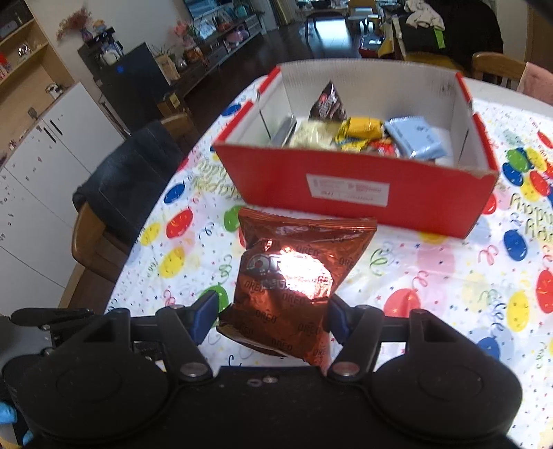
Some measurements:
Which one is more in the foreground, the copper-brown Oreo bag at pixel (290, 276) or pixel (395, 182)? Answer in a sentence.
When the copper-brown Oreo bag at pixel (290, 276) and pixel (395, 182) are compared by distance to the camera, the closer is the copper-brown Oreo bag at pixel (290, 276).
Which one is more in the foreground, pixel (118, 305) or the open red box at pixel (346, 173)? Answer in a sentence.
When pixel (118, 305) and the open red box at pixel (346, 173) are compared by distance to the camera, the closer is the open red box at pixel (346, 173).
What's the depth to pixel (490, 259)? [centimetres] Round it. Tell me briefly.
In camera coordinates, pixel (490, 259) has a depth of 20 cm.
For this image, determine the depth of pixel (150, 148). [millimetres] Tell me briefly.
Pixel (150, 148) appears at a camera distance of 543 mm.
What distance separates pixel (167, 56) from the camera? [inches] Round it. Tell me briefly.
Pixel (167, 56) sits 76 in from the camera.
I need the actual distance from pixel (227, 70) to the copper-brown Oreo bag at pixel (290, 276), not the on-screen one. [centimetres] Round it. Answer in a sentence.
Going straight from pixel (227, 70) to the copper-brown Oreo bag at pixel (290, 276) covers 333 cm.
